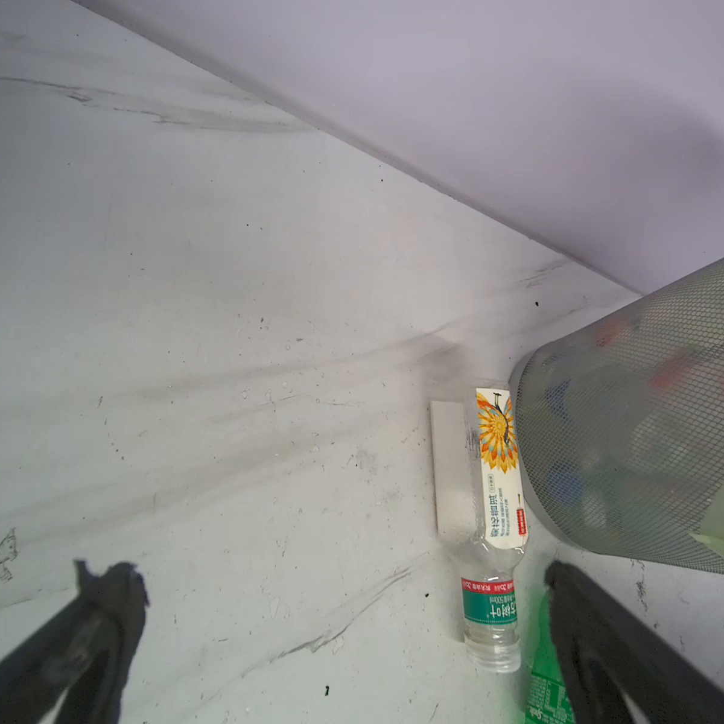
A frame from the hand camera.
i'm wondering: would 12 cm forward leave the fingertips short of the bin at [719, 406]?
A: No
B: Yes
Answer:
B: Yes
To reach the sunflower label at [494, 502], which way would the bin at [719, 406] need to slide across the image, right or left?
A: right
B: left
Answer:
B: left
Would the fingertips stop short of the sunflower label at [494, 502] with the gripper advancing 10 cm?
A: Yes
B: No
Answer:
A: Yes
